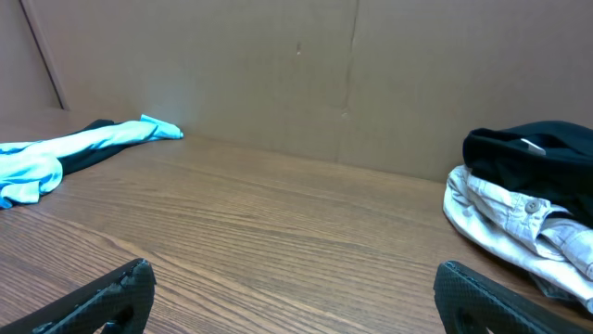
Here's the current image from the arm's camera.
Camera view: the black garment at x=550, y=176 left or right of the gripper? right
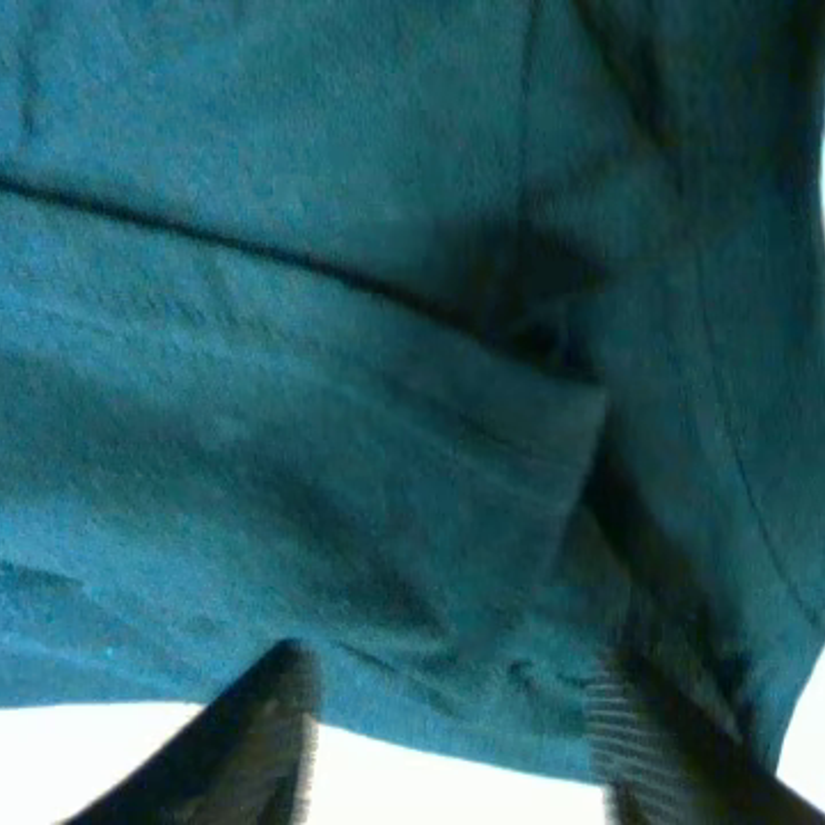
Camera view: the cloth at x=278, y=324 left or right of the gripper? left
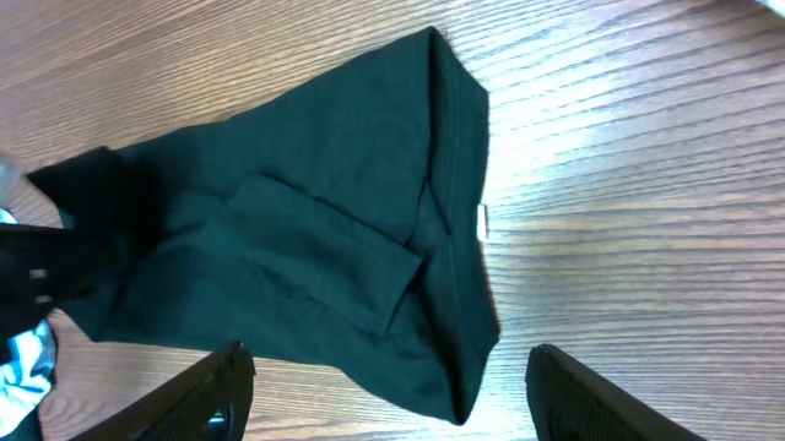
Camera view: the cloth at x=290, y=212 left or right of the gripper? left
